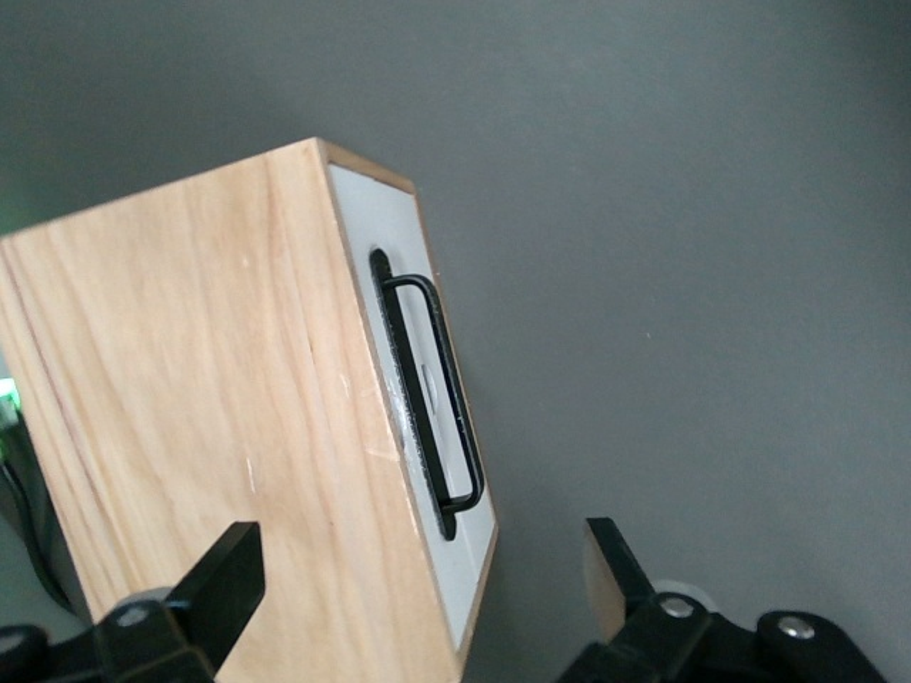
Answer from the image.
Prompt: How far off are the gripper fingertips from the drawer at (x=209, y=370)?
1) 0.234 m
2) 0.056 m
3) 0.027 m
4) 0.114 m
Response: 1

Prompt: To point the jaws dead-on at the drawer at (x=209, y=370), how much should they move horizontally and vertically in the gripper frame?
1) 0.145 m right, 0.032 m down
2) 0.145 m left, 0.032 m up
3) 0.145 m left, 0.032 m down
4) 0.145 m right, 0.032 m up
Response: 2

